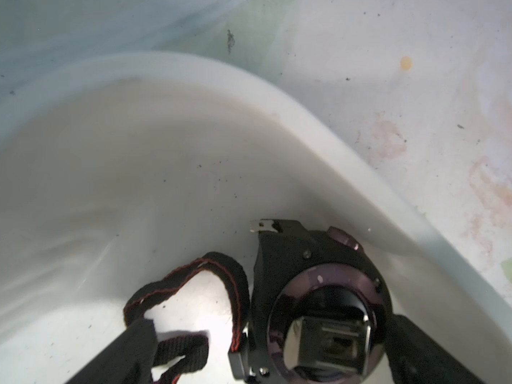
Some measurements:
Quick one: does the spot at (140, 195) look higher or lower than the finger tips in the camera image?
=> higher
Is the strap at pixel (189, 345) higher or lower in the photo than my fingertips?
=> lower
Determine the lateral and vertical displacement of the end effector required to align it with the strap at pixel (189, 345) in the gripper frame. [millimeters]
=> left 39, then down 31
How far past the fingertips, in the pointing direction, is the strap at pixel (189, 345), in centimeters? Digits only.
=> 0.9
